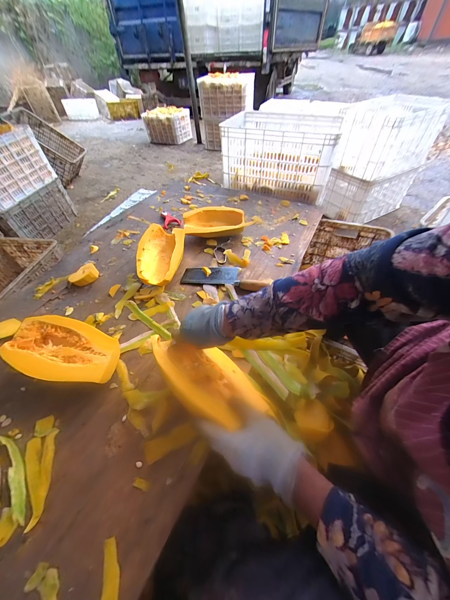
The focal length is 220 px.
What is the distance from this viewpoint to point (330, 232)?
3.540 feet

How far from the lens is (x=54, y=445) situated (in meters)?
0.413

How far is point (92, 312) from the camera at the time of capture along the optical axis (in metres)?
0.623

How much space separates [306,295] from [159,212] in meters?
0.846

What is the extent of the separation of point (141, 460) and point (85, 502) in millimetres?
94

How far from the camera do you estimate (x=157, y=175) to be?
2.227 m

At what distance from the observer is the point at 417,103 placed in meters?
1.344

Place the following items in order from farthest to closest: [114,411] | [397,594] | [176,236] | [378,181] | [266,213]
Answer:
1. [378,181]
2. [266,213]
3. [176,236]
4. [114,411]
5. [397,594]

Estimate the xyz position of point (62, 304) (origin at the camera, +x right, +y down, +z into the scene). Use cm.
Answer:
(-46.8, 1.4, 63.8)

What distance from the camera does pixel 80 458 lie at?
394mm

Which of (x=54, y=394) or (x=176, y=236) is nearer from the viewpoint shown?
(x=54, y=394)

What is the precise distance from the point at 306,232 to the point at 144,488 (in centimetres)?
83.6

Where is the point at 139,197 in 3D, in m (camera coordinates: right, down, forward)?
(-0.430, -0.515, 1.116)

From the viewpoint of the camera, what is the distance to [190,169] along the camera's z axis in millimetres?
2265

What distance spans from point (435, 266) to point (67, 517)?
1.918 ft

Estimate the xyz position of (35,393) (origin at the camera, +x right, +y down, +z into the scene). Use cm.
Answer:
(-40.6, 20.0, 47.4)

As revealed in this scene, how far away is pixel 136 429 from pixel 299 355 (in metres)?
0.379

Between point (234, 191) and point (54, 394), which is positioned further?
point (234, 191)

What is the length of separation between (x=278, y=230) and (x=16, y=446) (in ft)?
2.926

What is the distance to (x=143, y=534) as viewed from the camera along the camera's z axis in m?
0.329

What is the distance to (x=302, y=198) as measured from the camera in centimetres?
109.3

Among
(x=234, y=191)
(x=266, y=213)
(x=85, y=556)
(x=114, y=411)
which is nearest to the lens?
(x=85, y=556)

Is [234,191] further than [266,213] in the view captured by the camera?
Yes
